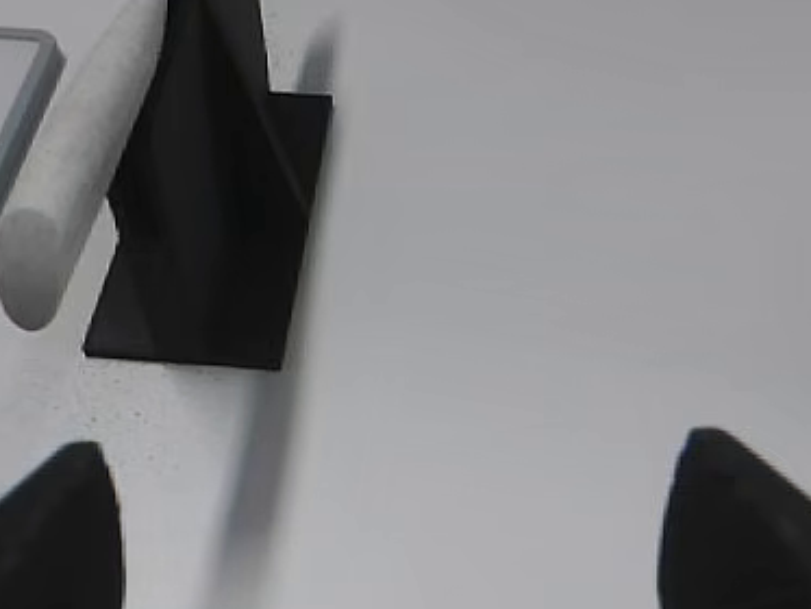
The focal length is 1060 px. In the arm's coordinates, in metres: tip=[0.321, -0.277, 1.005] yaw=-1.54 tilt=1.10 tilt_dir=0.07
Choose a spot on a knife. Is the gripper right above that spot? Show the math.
Knife: at (90, 144)
Going straight down, the gripper lands: below the image
Error right in the image ≈ -0.085 m
Error up in the image ≈ 0.157 m
Image right, in the arm's axes = (cos(yaw), sin(yaw)) = (cos(-1.54), sin(-1.54)) = (0.031, -1.000)
Image up, in the arm's axes = (-sin(yaw), cos(yaw)) = (1.000, 0.031)
Move = error right × image right + error up × image up = -0.085 × (0.031, -1.000) + 0.157 × (1.000, 0.031) = (0.154, 0.090) m
Goal = tip + move = (0.321, -0.277) + (0.154, 0.090) = (0.475, -0.187) m
Distance to move = √(0.154² + 0.090²) = 0.178 m
Lined up (within 0.02 m)? 0.178 ≥ 0.02, so no
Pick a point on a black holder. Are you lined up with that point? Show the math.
Black holder: at (220, 166)
Going straight down, the gripper lands: below the image
Error right in the image ≈ -0.076 m
Error up in the image ≈ 0.238 m
Image right, in the arm's axes = (cos(yaw), sin(yaw)) = (cos(-1.54), sin(-1.54)) = (0.031, -1.000)
Image up, in the arm's axes = (-sin(yaw), cos(yaw)) = (1.000, 0.031)
Move = error right × image right + error up × image up = -0.076 × (0.031, -1.000) + 0.238 × (1.000, 0.031) = (0.236, 0.083) m
Goal = tip + move = (0.321, -0.277) + (0.236, 0.083) = (0.557, -0.194) m
Distance to move = √(0.236² + 0.083²) = 0.250 m
Lined up (within 0.02 m)? 0.250 ≥ 0.02, so no
